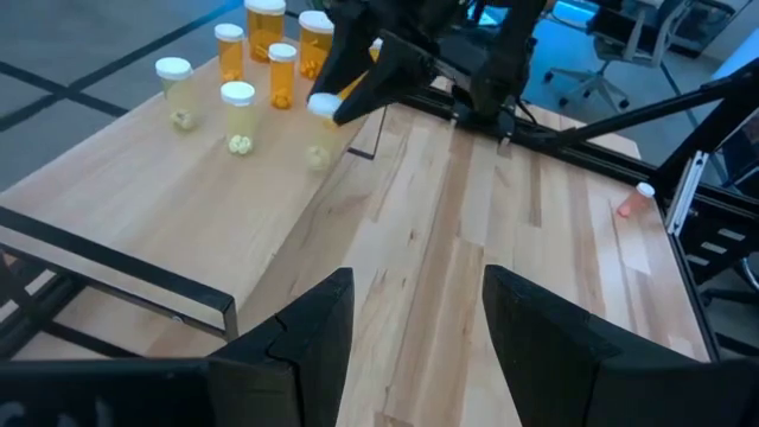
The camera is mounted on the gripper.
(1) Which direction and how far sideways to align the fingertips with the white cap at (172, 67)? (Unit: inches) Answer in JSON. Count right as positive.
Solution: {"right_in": -7.4}
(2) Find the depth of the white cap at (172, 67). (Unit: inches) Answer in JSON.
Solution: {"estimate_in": 12.6}
